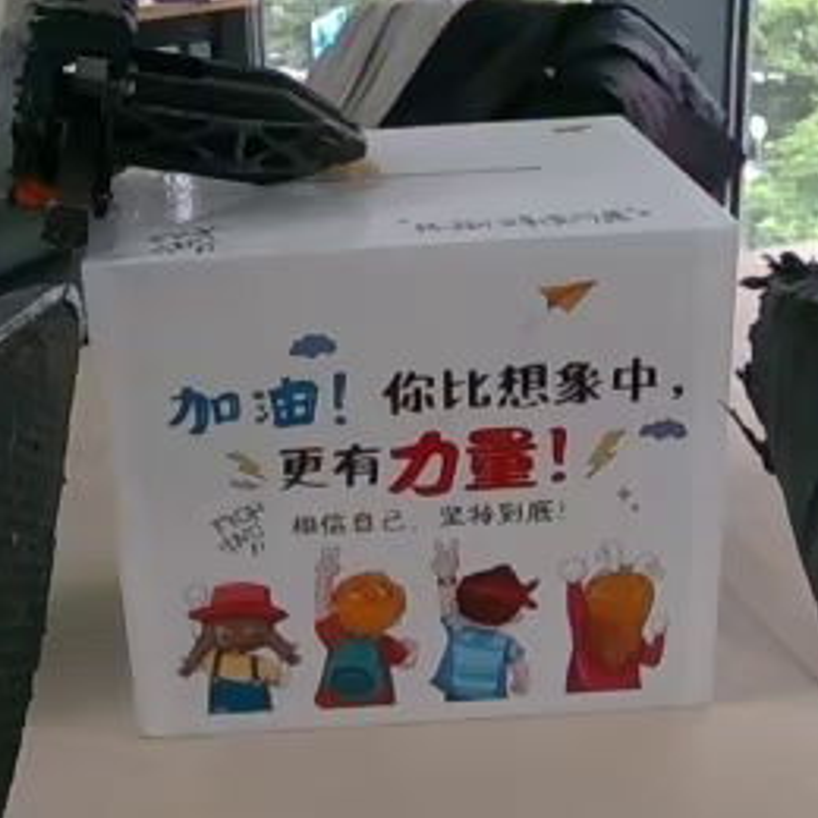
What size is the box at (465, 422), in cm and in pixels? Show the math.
Real size ≈ 15.7 cm
Opposite edges: (111, 445), (720, 406)
Size in pixels = √((720 - 111)² + (445 - 406)²) = 610 px
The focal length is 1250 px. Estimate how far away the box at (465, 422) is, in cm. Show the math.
Depth = focal length · real size / size in pixels = 1250 · 15.7 / 610 = 32.2 cm
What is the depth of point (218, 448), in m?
0.326
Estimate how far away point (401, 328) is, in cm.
31.6
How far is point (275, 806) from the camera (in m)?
0.325
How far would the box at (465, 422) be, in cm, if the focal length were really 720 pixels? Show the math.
Depth = focal length · real size / size in pixels = 720 · 15.7 / 610 = 18.5 cm
